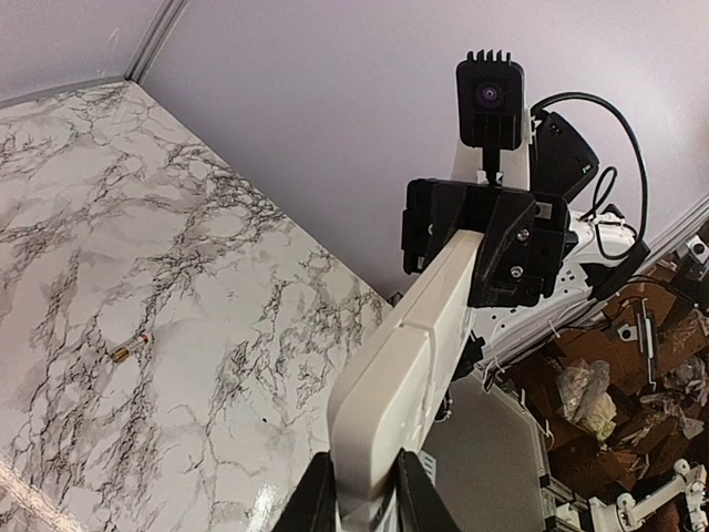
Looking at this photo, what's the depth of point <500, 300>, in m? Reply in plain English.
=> The estimated depth of point <500, 300> from the camera is 0.191 metres.
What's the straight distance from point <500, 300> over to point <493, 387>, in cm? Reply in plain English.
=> The distance separating point <500, 300> and point <493, 387> is roughly 71.9 centimetres.
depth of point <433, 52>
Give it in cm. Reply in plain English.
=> The camera is separated from point <433, 52> by 53.8 centimetres.
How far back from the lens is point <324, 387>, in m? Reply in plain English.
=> Point <324, 387> appears at a camera distance of 0.473 metres.
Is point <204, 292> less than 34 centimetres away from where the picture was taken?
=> no
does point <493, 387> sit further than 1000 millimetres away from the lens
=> no
